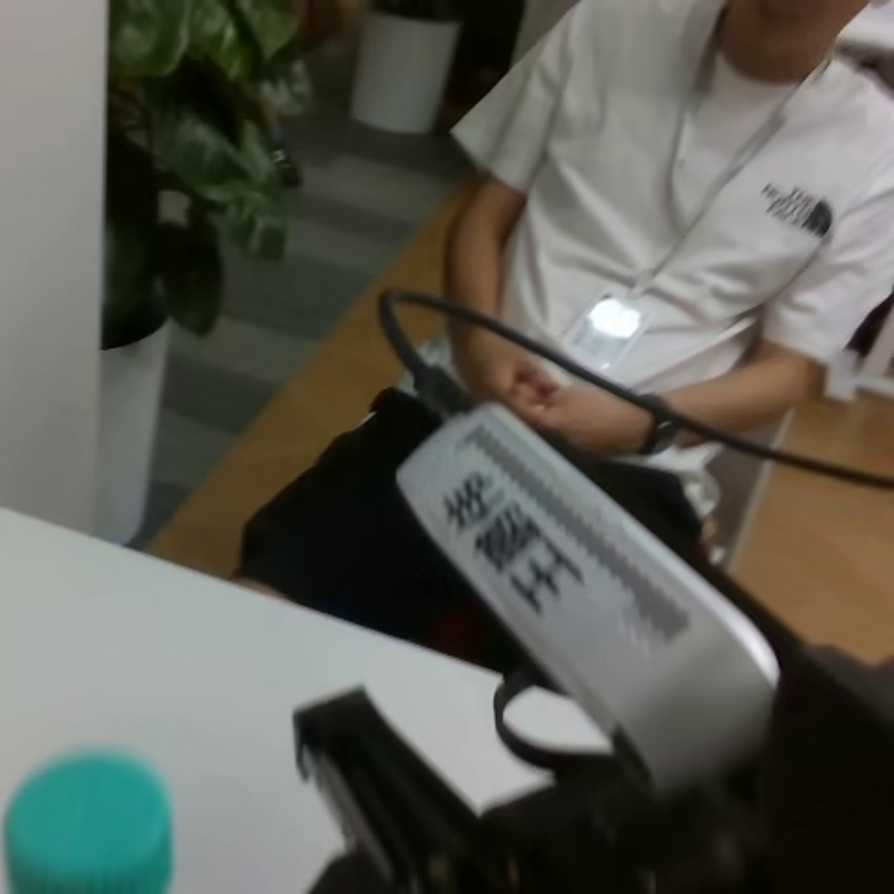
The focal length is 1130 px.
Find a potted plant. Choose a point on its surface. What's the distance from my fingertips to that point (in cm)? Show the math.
Where the fingertips would meet: at (339, 729), depth ≈ 12.4 cm
Potted plant: at (406, 36), depth ≈ 403.9 cm
Forward = object depth − fingertip depth = 403.9 − 12.4 = 391.5 cm
Right of the fingertips ≈ 34.5 cm
Down from the fingertips ≈ -151.6 cm
Straight-line distance = √(forward² + right² + down²) = √(391.5² + 34.5² + (-151.6)²) = 421.2 cm
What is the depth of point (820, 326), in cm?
132.4
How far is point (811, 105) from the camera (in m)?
1.261
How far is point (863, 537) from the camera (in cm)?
231.9
